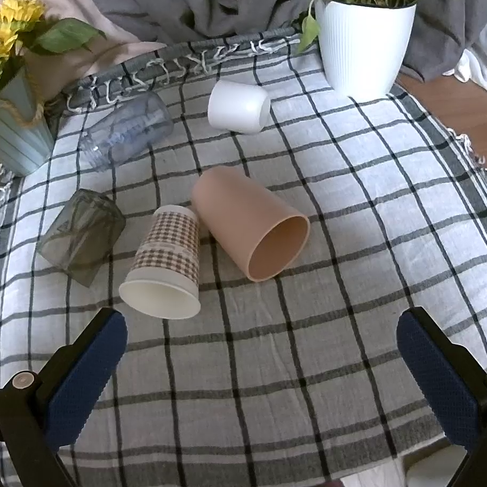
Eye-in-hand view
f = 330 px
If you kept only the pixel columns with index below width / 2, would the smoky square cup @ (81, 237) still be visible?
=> yes
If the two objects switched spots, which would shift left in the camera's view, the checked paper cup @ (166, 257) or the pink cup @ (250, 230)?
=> the pink cup
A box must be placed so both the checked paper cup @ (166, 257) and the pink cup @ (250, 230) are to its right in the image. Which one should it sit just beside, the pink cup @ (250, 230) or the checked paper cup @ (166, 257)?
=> the checked paper cup
